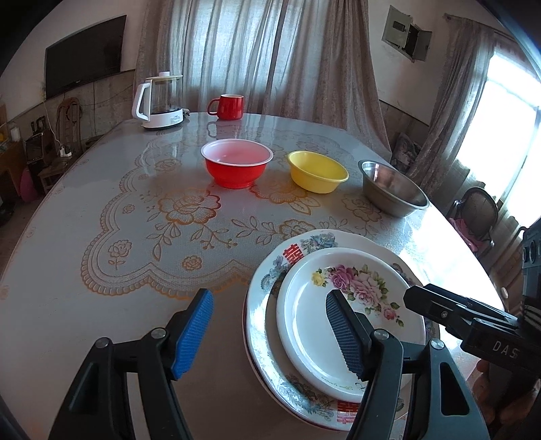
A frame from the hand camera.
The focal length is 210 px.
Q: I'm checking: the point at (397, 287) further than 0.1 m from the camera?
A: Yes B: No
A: A
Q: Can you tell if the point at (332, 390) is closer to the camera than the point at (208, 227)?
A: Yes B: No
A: A
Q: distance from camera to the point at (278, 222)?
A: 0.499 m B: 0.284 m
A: B
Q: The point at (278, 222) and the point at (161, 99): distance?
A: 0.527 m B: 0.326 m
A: A
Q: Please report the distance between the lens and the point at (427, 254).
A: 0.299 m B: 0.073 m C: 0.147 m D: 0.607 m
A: A
